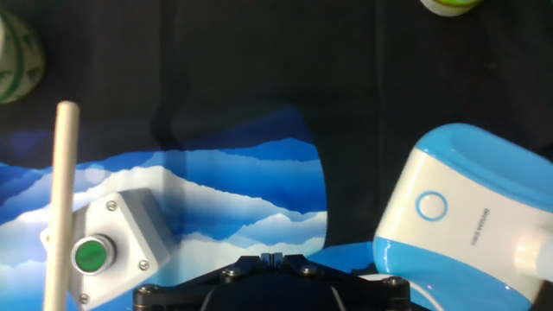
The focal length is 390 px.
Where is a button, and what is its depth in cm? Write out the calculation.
Location: (430, 201)
Opposite edges: (416, 206), (447, 206)
Size in the image = 447 - 416 = 31 px
Actual size ≈ 2.3 cm
Distance from the camera = focal length · actual size / size in the image = 390 · 2.3 / 31 = 28.9 cm
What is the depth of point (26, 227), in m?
0.332
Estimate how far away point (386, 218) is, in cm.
30.7
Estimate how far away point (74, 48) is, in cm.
34.1
